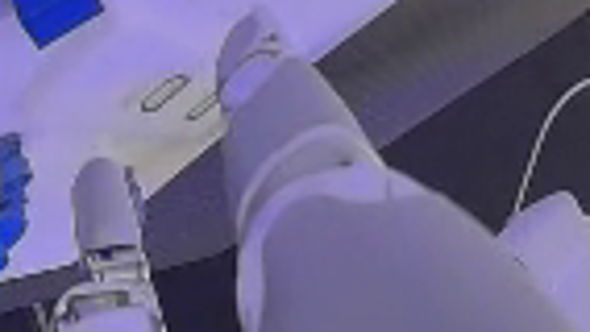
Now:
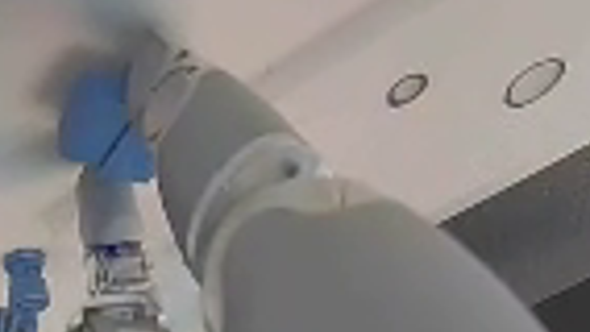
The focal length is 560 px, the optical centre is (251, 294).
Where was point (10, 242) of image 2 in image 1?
out of view
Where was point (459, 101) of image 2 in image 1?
out of view
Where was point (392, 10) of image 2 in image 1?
out of view
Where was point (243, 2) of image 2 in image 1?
out of view
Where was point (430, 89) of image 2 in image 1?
out of view
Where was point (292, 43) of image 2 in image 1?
out of view
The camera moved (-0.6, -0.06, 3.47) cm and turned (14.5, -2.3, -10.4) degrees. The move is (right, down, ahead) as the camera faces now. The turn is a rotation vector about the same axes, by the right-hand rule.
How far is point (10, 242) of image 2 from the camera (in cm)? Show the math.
Same point in image 1: out of view, so can't triangulate
Depth by eye ≈ 16.8 cm
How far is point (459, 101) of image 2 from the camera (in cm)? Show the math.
Same point in image 1: out of view, so can't triangulate
Depth by eye ≈ 16.1 cm
